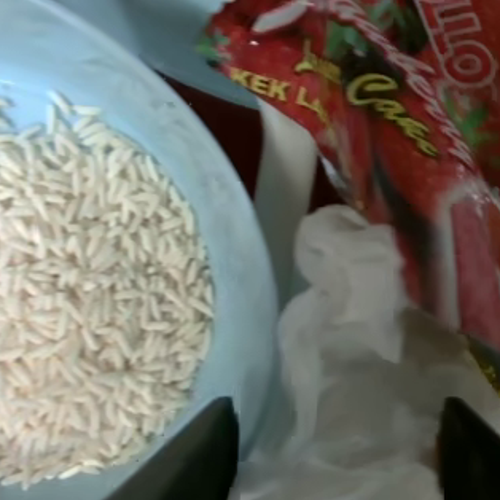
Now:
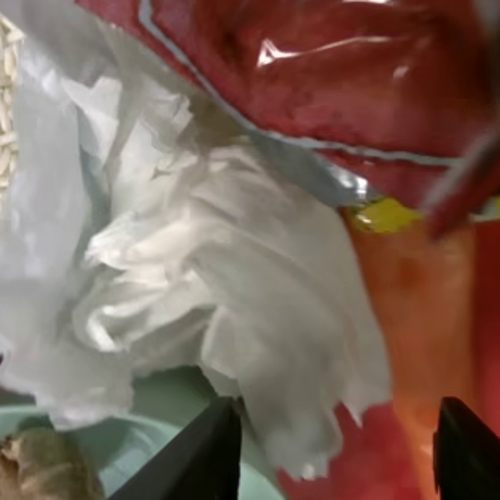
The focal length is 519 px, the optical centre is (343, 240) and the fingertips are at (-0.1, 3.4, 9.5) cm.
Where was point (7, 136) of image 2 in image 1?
[159, 323]
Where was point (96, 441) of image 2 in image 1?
out of view
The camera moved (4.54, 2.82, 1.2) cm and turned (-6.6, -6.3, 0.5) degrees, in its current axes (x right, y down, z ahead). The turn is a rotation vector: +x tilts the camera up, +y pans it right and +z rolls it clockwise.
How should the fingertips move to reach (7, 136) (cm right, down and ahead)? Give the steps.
In image 1: (159, 323)
Lens distortion: small
Without the rotation = (159, 323) rotated by (6.6, 6.3, -0.5) degrees = (223, 262)
Shift in x = 223 − 7 = 216 px
Pixels from centre = 223 − 343 = -120 px
Depth = (focal length × move right − pixels from centre × move ahead) ÷ shift = (519 × 4.54 − (-120) × 1.2) ÷ 216 = (2356.26 − (-144)) ÷ 216 = 2500.26 ÷ 216 = 11.6 cm
Right of the camera = (x − centre x) × depth ÷ focal length = (7 − 343) × 11.6 ÷ 519 = -7.5 cm
Down from the camera = (y − centre y) × depth ÷ focal length = (136 − 240) × 11.6 ÷ 519 = -2.3 cm
Offset = (right, down, depth) − fingertips = (-7.5, -2.3, 11.6) − (-0.1, 3.4, 9.5) = (-7.4, -5.7, 2.1) cm
Would closing now pinch that exact spot? no
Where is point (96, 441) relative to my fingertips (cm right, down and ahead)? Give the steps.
In image 1: out of view, so can't triangulate
Estimated depth ≈ 14.7 cm
Right of the camera = (x − centre x) × depth ÷ focal length = (96 − 343) × 14.7 ÷ 519 = -7.0 cm
Down from the camera = (y − centre y) × depth ÷ focal length = (441 − 240) × 14.7 ÷ 519 = 5.7 cm
Offset = (right, down, depth) − fingertips = (-7.0, 5.7, 14.7) − (-0.1, 3.4, 9.5) = (-6.9, 2.3, 5.2) cm
Would closing now pinch that exact spot? no
